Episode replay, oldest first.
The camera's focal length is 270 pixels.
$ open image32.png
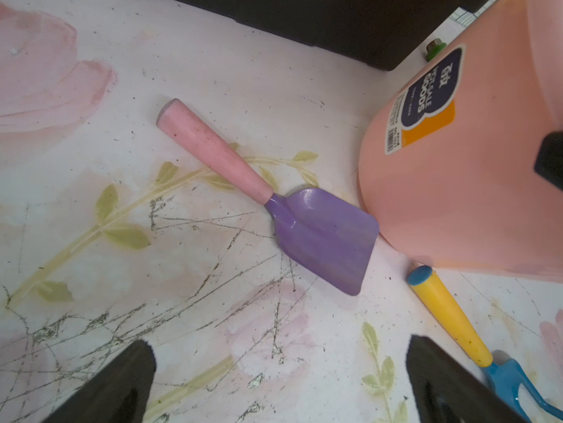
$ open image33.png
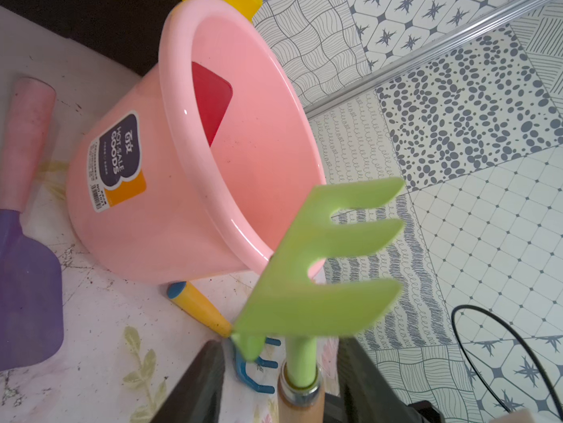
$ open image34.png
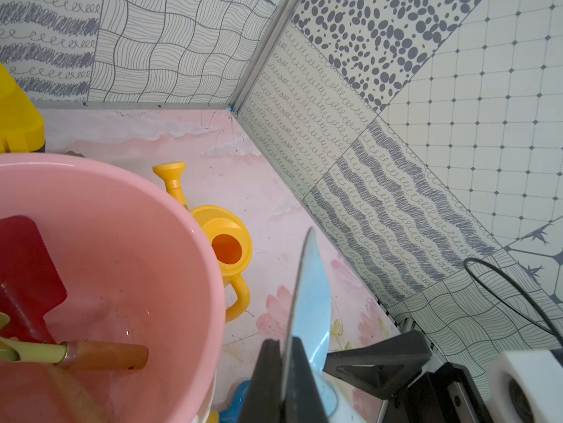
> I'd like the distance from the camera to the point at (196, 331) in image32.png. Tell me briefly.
Its depth is about 19.1 centimeters.
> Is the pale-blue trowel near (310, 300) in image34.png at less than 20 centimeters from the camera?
yes
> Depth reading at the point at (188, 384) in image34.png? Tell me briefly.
I'd say 18.3 centimeters.
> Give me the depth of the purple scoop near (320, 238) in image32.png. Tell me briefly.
I'd say 23.7 centimeters.
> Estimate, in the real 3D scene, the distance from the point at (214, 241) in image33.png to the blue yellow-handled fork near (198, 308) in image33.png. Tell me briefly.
17.7 centimeters or so.
